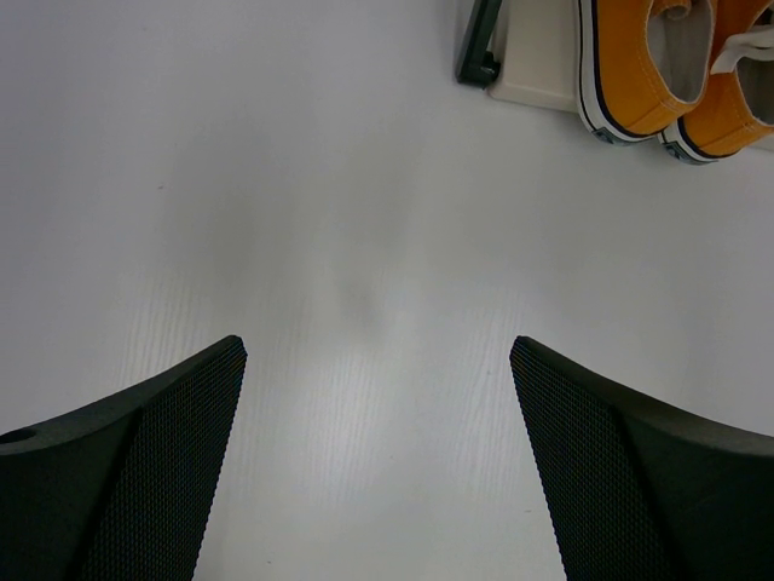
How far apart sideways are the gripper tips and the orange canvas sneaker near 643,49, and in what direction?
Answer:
It comes to 6.5 in right.
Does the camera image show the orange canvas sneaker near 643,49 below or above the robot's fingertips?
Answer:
The orange canvas sneaker near 643,49 appears above the robot's fingertips in the camera image.
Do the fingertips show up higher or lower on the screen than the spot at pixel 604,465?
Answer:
The fingertips are higher in the photo.
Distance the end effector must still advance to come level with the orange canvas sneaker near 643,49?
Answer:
8.7 in ahead.
